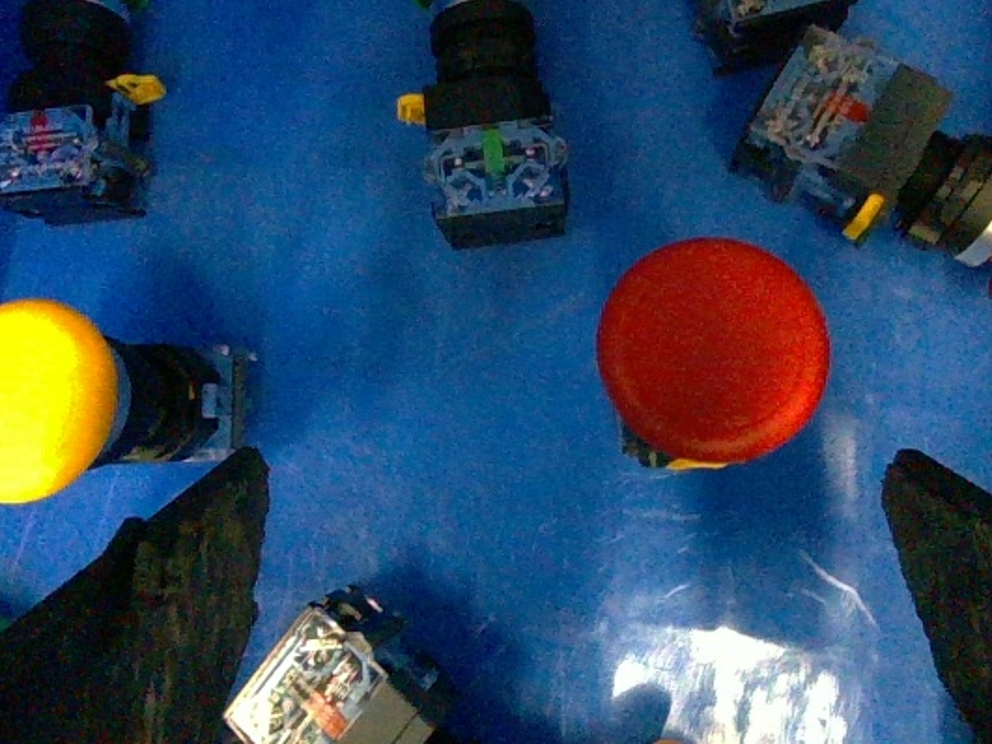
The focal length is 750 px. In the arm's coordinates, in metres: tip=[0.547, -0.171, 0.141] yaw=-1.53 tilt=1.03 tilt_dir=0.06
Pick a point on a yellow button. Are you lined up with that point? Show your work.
Yellow button: pixel (23, 399)
Going straight down, the gripper lands at: (536, 572)
Gap right in the picture: about -0.092 m
Gap up in the picture: about 0.016 m
Picture right, in the arm's axes = (cos(yaw), sin(yaw)) = (cos(-1.53), sin(-1.53)) = (0.041, -0.999)
Picture up, in the arm's axes = (-sin(yaw), cos(yaw)) = (0.999, 0.041)
Move = gap right * picture right + gap up * picture up = -0.092 * (0.041, -0.999) + 0.016 * (0.999, 0.041) = (0.012, 0.093) m
Target = tip + move = (0.547, -0.171) + (0.012, 0.093) = (0.559, -0.078) m
Length of the move = sqrt(0.012^2 + 0.093^2) = 0.094 m
Lined up (within 0.02 m)? 0.094 >= 0.02, so no
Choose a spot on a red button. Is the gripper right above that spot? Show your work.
Red button: pixel (712, 350)
Going straight down, the gripper lands at: (536, 572)
Gap right in the picture: about 0.025 m
Gap up in the picture: about 0.020 m
Picture right, in the arm's axes = (cos(yaw), sin(yaw)) = (cos(-1.53), sin(-1.53)) = (0.041, -0.999)
Picture up, in the arm's axes = (-sin(yaw), cos(yaw)) = (0.999, 0.041)
Move = gap right * picture right + gap up * picture up = 0.025 * (0.041, -0.999) + 0.020 * (0.999, 0.041) = (0.021, -0.024) m
Target = tip + move = (0.547, -0.171) + (0.021, -0.024) = (0.568, -0.195) m
Length of the move = sqrt(0.021^2 + (-0.024)^2) = 0.032 m
Lined up (within 0.02 m)? 0.032 >= 0.02, so no
